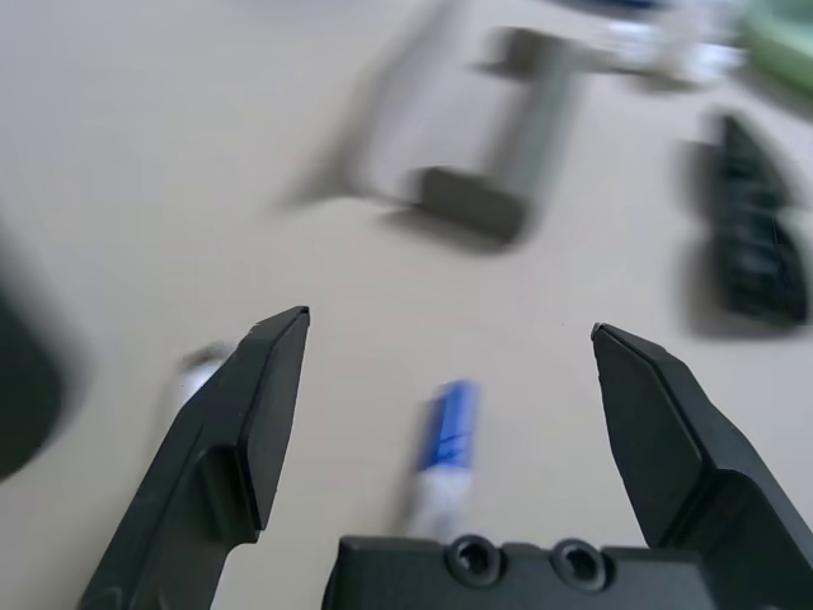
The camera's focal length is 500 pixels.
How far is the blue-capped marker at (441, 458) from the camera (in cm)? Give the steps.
True size ≈ 1.8 cm
Edges: (422, 455), (470, 464)
Apparent size = √((470 - 422)² + (464 - 455)²) = 49 px
Depth = focal length · true size / apparent size = 500 · 1.8 / 49 = 18.4 cm
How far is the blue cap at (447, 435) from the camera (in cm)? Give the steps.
True size ≈ 3.3 cm
Edges: (445, 465), (453, 383)
Apparent size = √((453 - 445)² + (465 - 383)²) = 82 px
Depth = focal length · true size / apparent size = 500 · 3.3 / 82 = 20.1 cm
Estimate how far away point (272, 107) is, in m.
0.30
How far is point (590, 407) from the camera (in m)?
0.20
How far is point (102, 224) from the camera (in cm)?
24.7
